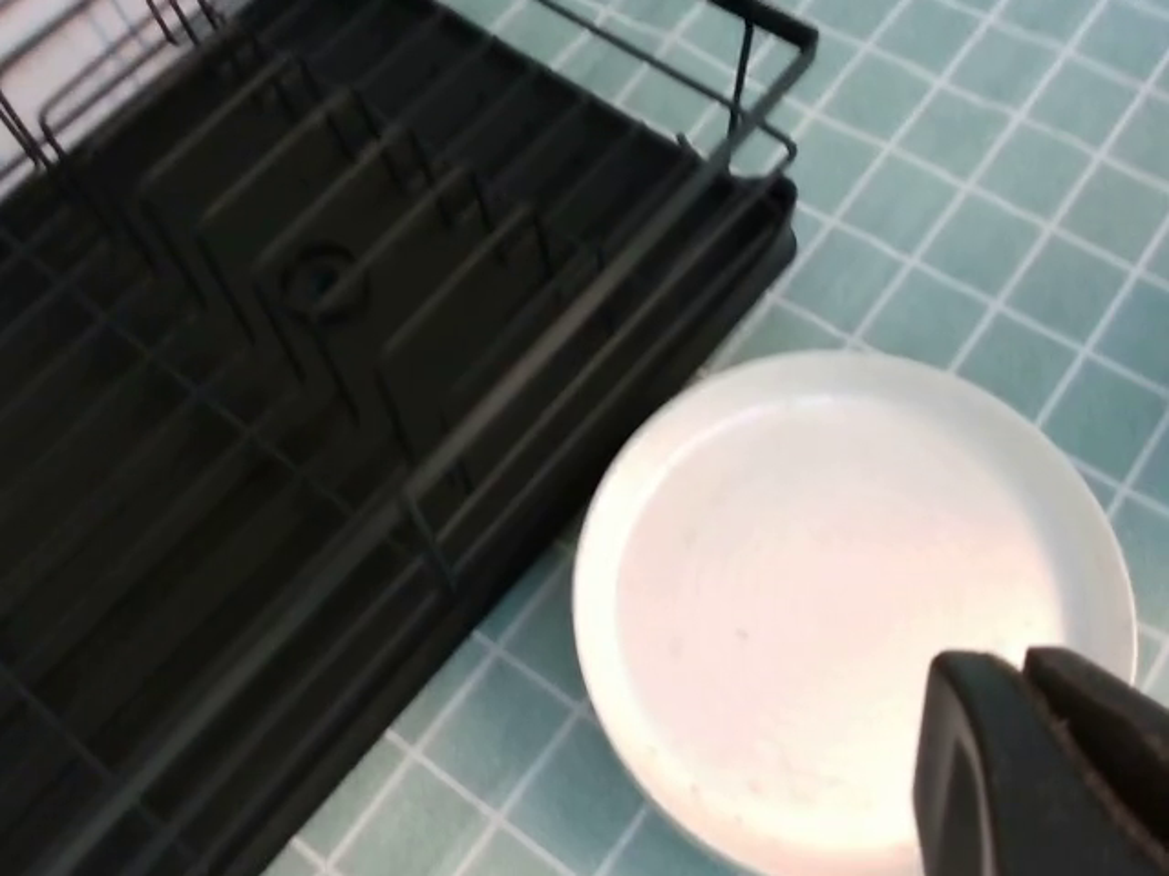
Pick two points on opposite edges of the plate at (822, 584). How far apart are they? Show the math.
True size ≈ 19.1 cm
Edge pixels: (637, 782), (1027, 423)
Apparent size = sqrt((1027 - 637)^2 + (782 - 423)^2) = 530 px
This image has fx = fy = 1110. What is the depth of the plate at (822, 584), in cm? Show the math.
Depth = focal length * true size / apparent size = 1110 * 19.1 / 530 = 40.0 cm
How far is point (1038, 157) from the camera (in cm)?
50.0
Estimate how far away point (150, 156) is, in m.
0.532
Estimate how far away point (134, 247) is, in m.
0.512
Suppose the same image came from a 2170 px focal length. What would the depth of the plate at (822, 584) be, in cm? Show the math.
Depth = focal length * true size / apparent size = 2170 * 19.1 / 530 = 78.2 cm
